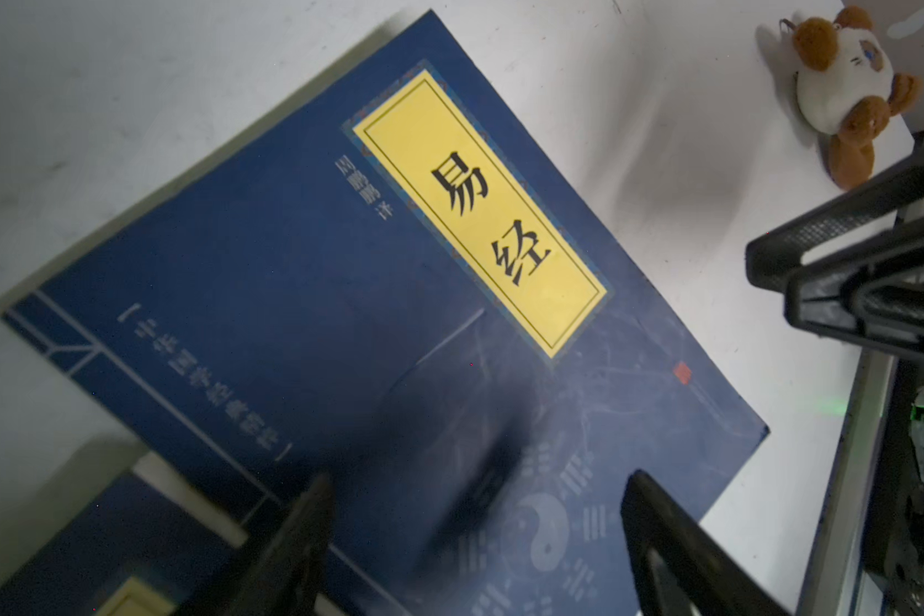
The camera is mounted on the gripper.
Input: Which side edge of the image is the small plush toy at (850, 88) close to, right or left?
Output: Right
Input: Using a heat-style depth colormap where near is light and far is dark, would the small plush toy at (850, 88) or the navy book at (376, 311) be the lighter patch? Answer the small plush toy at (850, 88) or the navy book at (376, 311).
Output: The navy book
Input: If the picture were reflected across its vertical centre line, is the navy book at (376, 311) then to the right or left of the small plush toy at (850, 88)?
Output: Right
